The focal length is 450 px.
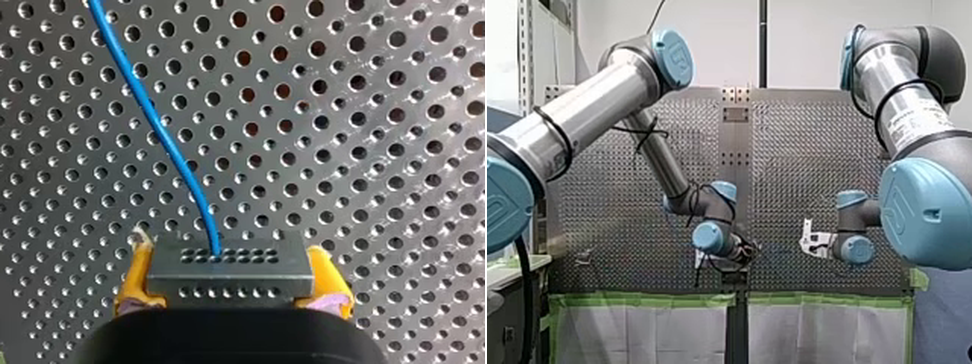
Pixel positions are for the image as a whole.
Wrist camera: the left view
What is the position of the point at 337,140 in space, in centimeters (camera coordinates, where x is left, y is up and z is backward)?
(-5.5, 2.4, -26.9)

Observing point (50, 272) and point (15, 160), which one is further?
point (50, 272)

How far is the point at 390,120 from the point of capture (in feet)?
0.850

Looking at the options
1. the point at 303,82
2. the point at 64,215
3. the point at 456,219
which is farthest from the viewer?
the point at 64,215

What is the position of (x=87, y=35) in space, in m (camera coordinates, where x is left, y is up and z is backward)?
(0.089, 0.083, -0.260)

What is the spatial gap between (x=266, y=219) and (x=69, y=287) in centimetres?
15.7

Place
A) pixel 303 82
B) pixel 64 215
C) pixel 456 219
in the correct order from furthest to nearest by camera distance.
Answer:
1. pixel 64 215
2. pixel 456 219
3. pixel 303 82

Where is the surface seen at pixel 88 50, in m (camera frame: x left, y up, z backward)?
(0.089, 0.076, -0.263)

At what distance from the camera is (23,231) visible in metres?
0.316

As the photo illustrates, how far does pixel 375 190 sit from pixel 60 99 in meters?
0.198

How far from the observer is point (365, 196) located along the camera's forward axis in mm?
277

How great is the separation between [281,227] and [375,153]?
73 millimetres

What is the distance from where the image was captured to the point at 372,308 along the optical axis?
12.08 inches

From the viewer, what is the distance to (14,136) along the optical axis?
0.290 metres

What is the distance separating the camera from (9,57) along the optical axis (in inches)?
10.75

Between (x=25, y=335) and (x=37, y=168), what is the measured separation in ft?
0.488

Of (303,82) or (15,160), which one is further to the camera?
(15,160)

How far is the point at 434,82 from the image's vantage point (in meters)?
0.249

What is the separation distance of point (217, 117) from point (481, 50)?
0.466 ft

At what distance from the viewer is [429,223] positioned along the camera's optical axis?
0.280 m

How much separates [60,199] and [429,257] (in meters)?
0.242

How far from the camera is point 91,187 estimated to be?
300 millimetres

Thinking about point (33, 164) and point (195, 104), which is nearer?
point (195, 104)
